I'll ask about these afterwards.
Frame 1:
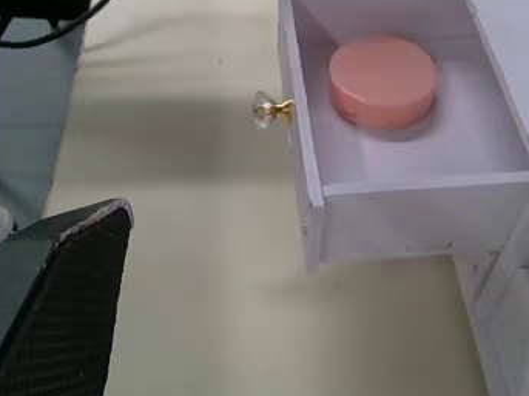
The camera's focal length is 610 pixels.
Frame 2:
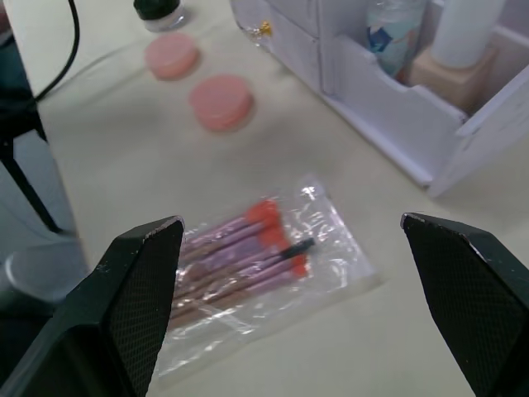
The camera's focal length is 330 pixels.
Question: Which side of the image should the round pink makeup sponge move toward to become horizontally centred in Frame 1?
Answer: left

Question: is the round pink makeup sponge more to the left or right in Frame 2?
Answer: left

